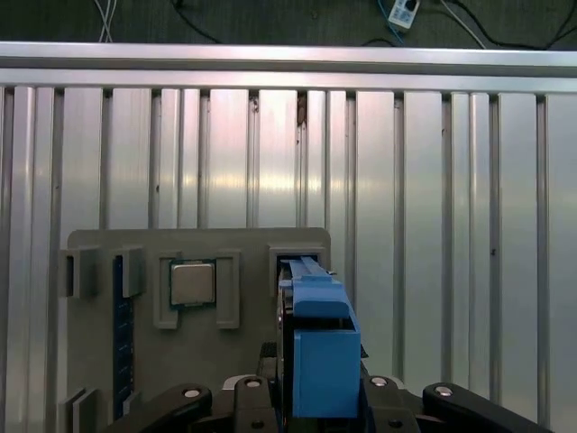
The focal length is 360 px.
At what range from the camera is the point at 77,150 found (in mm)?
290

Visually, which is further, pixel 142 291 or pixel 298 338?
pixel 142 291

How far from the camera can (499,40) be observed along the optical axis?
3.802 feet

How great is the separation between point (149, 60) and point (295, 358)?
0.908 feet

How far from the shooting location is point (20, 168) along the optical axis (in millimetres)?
289

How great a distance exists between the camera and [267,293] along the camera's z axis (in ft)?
0.911

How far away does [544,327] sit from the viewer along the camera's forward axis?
0.954 ft

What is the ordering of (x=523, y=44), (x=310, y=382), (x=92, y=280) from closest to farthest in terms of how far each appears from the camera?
(x=310, y=382) < (x=92, y=280) < (x=523, y=44)

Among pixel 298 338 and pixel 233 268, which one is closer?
pixel 298 338

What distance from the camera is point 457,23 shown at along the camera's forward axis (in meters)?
1.153

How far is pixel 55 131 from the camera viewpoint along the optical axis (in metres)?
0.292

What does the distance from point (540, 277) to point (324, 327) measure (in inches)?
10.40

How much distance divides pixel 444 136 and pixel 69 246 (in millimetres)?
315

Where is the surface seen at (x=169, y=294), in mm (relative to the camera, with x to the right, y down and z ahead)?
(-88, 56, 269)

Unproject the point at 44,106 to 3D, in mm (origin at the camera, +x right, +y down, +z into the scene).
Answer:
(-198, -93, 290)

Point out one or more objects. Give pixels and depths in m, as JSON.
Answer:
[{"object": "small square silver chip", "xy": [191, 282], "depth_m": 0.269}]

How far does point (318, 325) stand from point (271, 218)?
17.5cm

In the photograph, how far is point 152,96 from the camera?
0.296 meters
